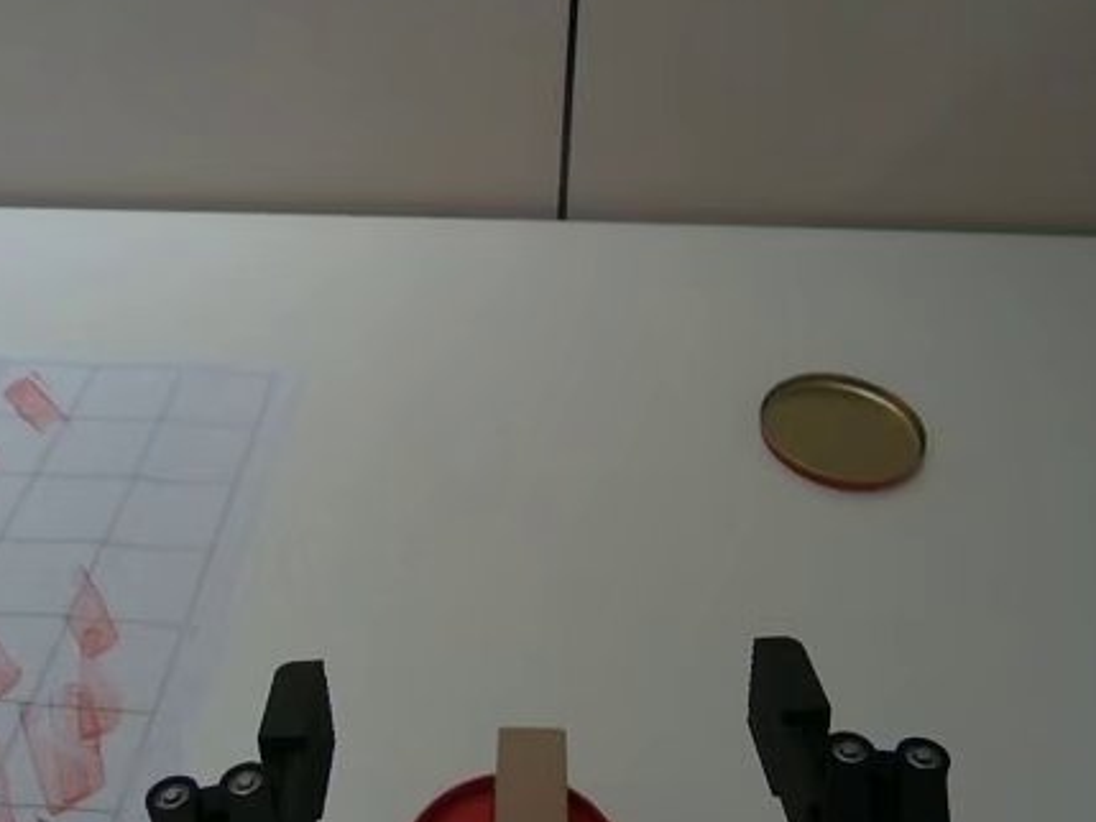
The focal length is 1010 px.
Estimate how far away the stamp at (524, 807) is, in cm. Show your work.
Real size ~ 1.8 cm
Edge pixels: (496, 807), (568, 807)
Apparent size = 568 - 496 = 72 px
Distance from the camera = focal length * real size / apparent size = 1010 * 1.8 / 72 = 25.2 cm
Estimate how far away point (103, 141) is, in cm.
49.5
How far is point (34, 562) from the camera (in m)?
0.351
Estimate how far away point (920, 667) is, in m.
0.331
